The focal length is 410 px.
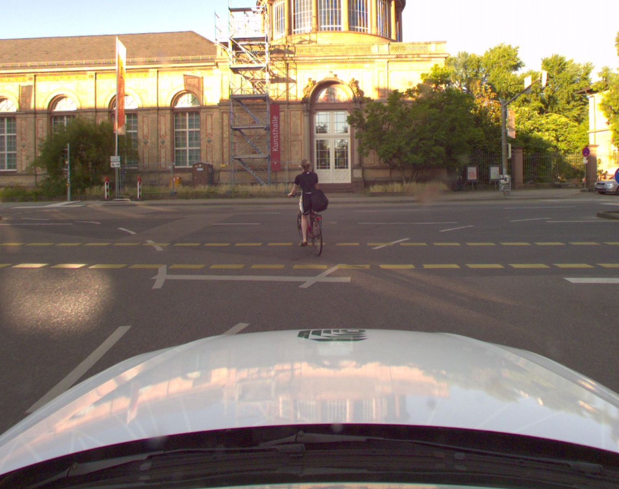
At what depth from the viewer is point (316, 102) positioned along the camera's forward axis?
28.6 meters

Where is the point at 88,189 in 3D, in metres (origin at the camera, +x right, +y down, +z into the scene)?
(-14.06, -3.56, 26.77)

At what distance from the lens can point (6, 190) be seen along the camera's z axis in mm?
26960

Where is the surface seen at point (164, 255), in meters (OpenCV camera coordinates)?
(-2.75, 0.18, 8.16)

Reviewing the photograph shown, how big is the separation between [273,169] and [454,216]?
15068mm

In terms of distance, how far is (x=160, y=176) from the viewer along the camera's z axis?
31192 mm

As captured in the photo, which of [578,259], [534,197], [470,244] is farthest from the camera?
[534,197]

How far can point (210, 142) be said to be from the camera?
3036 cm

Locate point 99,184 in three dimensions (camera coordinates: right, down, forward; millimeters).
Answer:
(-13740, -3954, 27453)

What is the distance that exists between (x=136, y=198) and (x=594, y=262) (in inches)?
937

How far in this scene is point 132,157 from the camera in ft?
91.0

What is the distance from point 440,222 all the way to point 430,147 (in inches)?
527

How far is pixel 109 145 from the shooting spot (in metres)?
26.8

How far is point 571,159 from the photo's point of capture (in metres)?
35.0

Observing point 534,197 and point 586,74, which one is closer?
point 534,197

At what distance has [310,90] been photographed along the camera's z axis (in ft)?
91.5

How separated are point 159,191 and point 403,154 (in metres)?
15.3

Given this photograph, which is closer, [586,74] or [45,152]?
[45,152]

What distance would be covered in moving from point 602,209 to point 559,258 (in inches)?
399

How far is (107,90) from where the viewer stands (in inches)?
1204

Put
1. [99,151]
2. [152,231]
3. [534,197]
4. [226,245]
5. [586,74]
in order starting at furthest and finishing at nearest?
1. [586,74]
2. [99,151]
3. [534,197]
4. [152,231]
5. [226,245]

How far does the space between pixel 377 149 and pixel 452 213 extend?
36.9 feet

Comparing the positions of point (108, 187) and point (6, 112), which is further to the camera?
point (6, 112)
